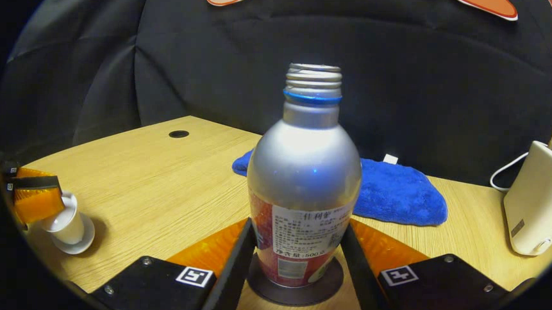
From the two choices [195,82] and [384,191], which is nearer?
[384,191]

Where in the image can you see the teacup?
(67, 225)

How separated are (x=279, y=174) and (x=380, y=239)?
0.088 meters

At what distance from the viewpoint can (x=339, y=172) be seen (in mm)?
89

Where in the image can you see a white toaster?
(543, 200)

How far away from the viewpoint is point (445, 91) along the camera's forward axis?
0.769 feet

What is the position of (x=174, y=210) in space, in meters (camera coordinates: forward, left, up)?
(0.262, 0.148, -0.093)

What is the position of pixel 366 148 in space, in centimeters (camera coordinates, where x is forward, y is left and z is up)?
(38.2, -18.0, 1.1)

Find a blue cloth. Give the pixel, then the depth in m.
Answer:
[399, 195], 0.269 m

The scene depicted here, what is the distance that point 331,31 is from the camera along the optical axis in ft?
0.951

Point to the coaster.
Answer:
(292, 293)

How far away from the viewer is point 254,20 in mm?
342

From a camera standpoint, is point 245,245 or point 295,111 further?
point 245,245

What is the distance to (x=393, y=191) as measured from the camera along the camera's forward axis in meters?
0.281

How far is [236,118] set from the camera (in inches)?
20.73

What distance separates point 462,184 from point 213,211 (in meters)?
0.488

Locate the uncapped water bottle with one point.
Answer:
[303,175]

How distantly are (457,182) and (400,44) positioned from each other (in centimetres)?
34.7

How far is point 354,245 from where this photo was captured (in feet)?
0.369

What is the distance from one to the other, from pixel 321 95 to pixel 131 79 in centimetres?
79.2

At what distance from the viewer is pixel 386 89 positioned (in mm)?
295

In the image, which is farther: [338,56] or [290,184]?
[338,56]
